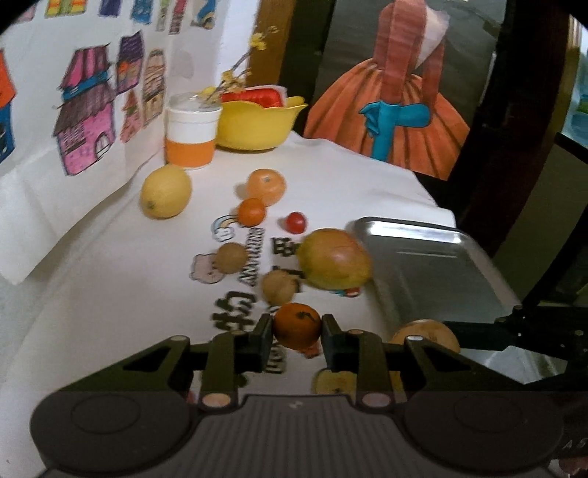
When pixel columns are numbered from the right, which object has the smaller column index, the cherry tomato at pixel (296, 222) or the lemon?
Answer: the cherry tomato
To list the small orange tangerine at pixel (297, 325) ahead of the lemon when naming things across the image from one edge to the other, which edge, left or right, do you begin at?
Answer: right
